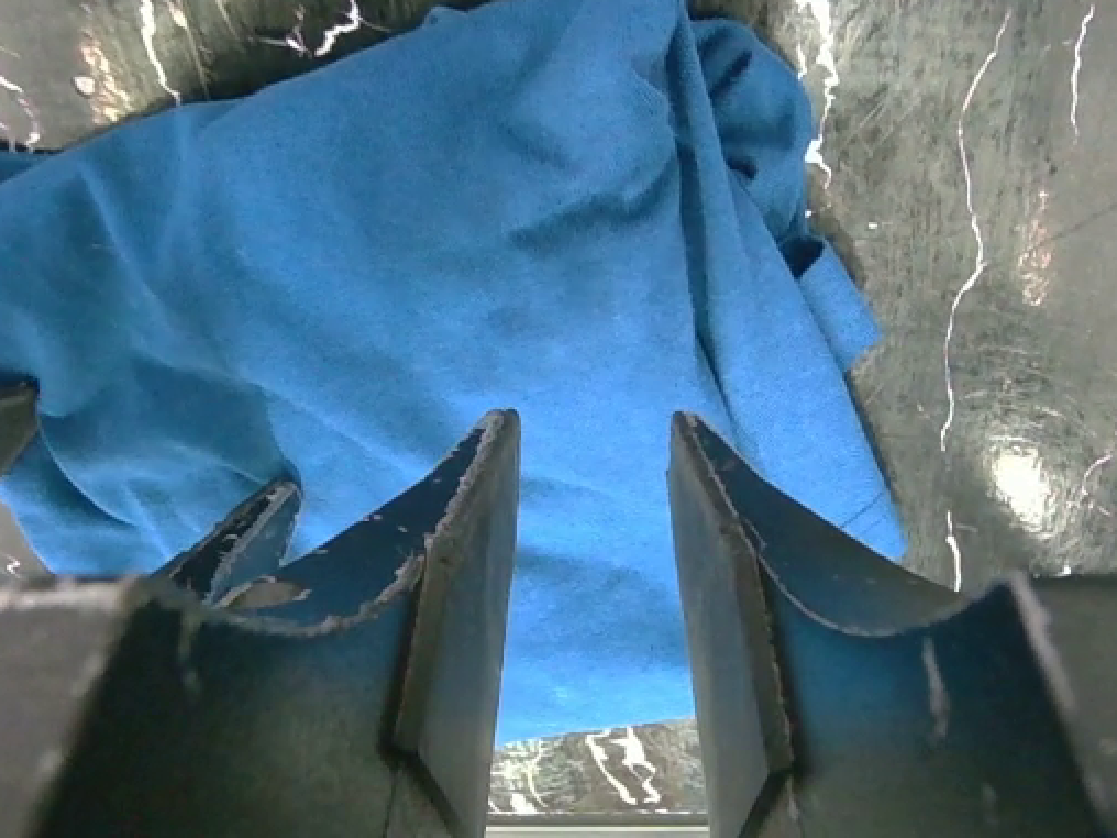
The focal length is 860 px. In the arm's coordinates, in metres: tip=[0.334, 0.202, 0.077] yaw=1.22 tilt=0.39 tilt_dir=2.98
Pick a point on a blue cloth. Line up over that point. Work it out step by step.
Blue cloth: at (531, 205)
Going straight down, the gripper lands at: (604, 341)
Offset right in the picture ≈ -0.013 m
Offset up in the picture ≈ 0.029 m
Picture right, in the arm's axes = (cos(yaw), sin(yaw)) = (cos(1.22), sin(1.22)) = (0.344, 0.939)
Picture up, in the arm's axes = (-sin(yaw), cos(yaw)) = (-0.939, 0.344)
Move = offset right × picture right + offset up × picture up = -0.013 × (0.344, 0.939) + 0.029 × (-0.939, 0.344) = (-0.032, -0.002) m
Goal = tip + move = (0.334, 0.202) + (-0.032, -0.002) = (0.302, 0.200) m
Distance to move = √((-0.032)² + (-0.002)²) = 0.032 m
Lined up already (within 0.02 m)? 0.032 ≥ 0.02, so no
